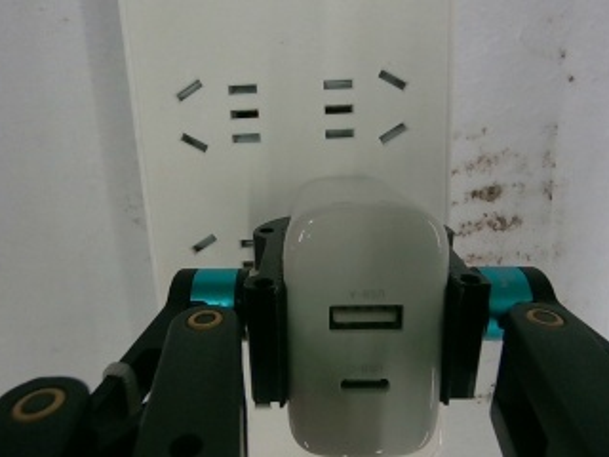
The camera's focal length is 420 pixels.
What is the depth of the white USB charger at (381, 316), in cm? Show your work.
Real span ≈ 3.0 cm
Endpoints: (288, 316), (442, 316)
Apparent span = 442 - 288 = 154 px
Depth = focal length · real span / apparent span = 420 · 3.0 / 154 = 8.2 cm
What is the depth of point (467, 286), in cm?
7.6
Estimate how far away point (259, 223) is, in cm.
11.7
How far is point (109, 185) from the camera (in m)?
0.145
